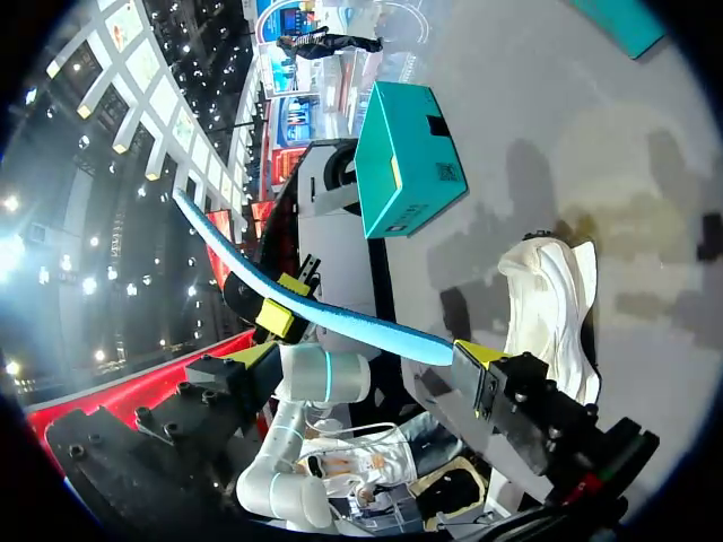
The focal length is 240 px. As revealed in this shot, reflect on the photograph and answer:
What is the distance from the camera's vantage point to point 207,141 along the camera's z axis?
214.11 inches

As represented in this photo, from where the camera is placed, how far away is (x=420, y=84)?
499mm

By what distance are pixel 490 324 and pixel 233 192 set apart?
7512mm

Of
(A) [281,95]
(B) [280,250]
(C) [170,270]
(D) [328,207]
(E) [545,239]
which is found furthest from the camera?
(A) [281,95]

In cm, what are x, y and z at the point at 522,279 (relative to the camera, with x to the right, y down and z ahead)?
(16.4, 2.0, 21.4)

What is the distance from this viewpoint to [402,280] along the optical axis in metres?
0.878

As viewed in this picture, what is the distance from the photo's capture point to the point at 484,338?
16.42 inches

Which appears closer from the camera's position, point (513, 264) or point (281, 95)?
point (513, 264)

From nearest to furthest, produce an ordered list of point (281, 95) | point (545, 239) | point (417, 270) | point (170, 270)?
point (545, 239), point (417, 270), point (170, 270), point (281, 95)

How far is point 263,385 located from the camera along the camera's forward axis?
8.4 cm

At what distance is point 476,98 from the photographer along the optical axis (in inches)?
12.97

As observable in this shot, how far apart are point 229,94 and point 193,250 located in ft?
17.367

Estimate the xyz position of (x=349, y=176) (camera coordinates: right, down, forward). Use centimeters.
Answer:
(-21.9, -106.7, 293.3)

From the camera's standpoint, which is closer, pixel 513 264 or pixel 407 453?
pixel 513 264

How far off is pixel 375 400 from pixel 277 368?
2873 millimetres

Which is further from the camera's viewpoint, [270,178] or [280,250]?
[270,178]

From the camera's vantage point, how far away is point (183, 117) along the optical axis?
13.910 ft

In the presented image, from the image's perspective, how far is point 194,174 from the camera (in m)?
5.133

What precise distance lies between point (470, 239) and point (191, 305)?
21.549 ft

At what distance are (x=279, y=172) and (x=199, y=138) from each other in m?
2.853

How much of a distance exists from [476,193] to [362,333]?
372 mm

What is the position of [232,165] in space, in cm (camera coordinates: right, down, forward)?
(-418.1, -294.6, 619.6)

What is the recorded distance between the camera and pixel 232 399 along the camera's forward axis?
0.197ft
